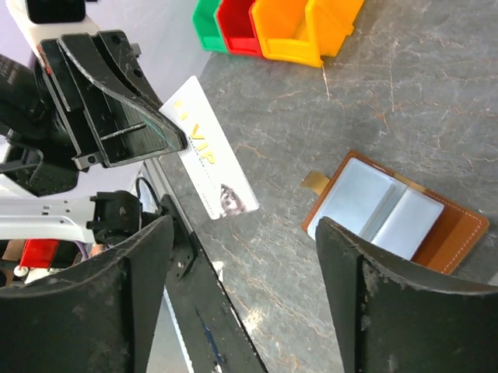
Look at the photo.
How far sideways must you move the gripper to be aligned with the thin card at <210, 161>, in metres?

Maybe 0.021 metres to the left.

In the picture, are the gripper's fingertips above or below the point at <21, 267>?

In the picture, the gripper's fingertips are above the point at <21, 267>.

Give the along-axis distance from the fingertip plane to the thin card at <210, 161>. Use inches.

2.1 inches.

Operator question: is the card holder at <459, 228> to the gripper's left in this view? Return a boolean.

false

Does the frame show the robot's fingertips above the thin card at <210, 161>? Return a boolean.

False.

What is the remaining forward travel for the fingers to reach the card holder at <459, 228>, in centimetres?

About 3.8 centimetres, forward only.

